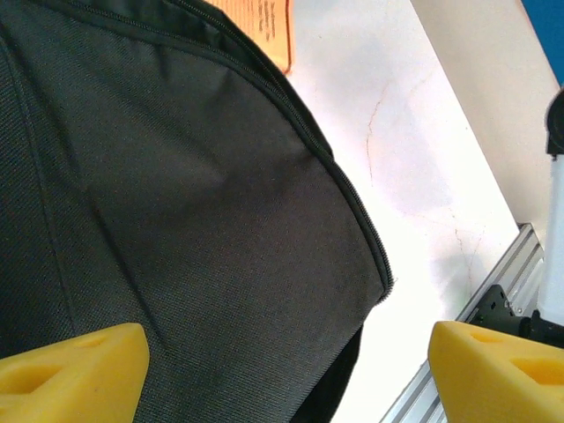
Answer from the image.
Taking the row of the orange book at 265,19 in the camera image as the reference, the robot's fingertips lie below it.
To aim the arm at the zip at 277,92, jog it 0.8 cm to the left and 3.9 cm up.
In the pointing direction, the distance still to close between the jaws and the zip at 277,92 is 17.9 cm.
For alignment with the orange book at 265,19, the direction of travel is left.
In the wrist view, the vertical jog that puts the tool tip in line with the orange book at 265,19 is 9.0 cm up.
